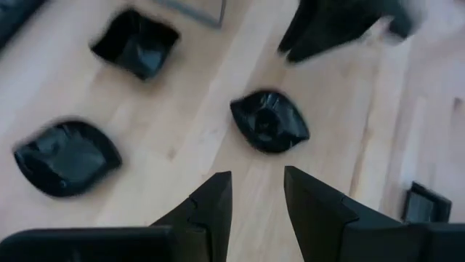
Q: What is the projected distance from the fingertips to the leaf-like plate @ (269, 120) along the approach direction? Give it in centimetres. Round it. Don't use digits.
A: Nineteen centimetres.
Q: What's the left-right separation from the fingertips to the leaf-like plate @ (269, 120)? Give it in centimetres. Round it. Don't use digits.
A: Right: three centimetres.
